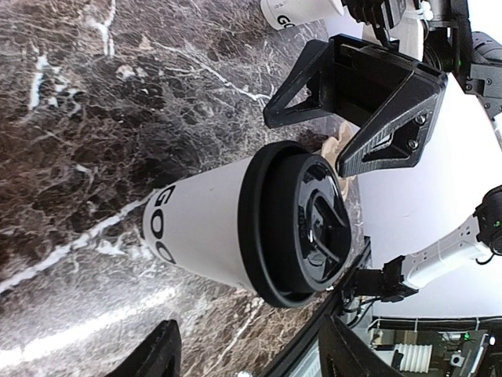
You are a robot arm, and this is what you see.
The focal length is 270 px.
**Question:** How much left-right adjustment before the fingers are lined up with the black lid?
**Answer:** 18 mm right

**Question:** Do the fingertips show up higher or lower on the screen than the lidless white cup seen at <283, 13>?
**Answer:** Lower

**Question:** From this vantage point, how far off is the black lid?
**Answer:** Around 110 mm

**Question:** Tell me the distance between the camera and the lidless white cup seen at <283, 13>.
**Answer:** Around 343 mm

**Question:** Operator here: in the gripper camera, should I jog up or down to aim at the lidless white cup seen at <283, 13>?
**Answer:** Up

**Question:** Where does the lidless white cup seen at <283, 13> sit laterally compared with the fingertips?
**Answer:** 54 mm right

